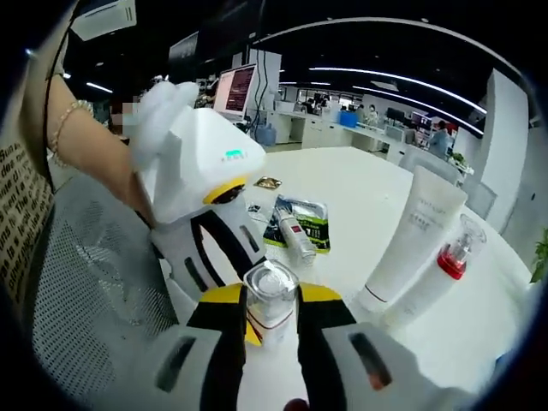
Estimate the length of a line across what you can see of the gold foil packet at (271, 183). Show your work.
Actual size ~ 6.2 cm
Edge pixels: (257, 180), (279, 185)
Apparent size = sqrt((279 - 257)**2 + (185 - 180)**2) = 23 px
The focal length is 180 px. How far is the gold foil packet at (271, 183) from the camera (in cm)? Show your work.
Distance = focal length * actual size / apparent size = 180 * 6.2 / 23 = 48.5 cm
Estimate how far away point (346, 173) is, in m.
0.616
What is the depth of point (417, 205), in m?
0.126
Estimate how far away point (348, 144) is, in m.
2.553
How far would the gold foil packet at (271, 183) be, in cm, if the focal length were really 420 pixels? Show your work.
Distance = focal length * actual size / apparent size = 420 * 6.2 / 23 = 113.2 cm
